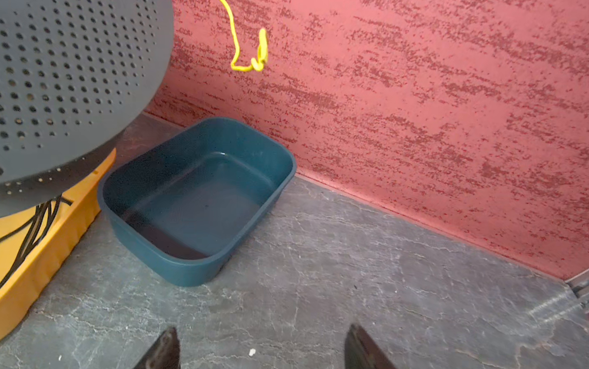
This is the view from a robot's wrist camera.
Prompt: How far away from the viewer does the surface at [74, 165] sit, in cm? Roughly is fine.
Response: 12 cm.

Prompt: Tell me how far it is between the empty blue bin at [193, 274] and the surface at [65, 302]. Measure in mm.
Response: 127 mm.

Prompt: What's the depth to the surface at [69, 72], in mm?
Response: 104 mm.

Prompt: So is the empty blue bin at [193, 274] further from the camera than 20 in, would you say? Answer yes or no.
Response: No.

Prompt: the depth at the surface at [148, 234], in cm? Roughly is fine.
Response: 32 cm.

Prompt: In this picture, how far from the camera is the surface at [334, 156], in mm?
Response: 494 mm.

